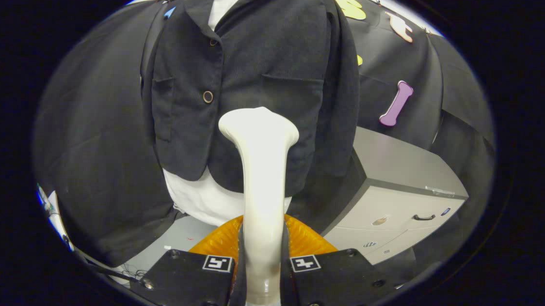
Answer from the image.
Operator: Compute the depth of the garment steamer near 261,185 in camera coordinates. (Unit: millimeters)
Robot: About 116 millimeters.
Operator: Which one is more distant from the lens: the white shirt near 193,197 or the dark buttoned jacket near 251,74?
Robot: The white shirt.
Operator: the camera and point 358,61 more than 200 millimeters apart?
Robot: yes
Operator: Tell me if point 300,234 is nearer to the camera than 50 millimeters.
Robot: no
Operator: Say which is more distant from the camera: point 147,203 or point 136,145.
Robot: Farther: point 147,203
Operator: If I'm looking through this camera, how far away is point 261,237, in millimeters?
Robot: Its depth is about 95 millimeters.
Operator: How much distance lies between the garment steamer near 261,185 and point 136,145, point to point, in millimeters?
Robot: 925 millimeters or so.
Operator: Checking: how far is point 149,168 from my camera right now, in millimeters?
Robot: Its depth is about 755 millimeters.
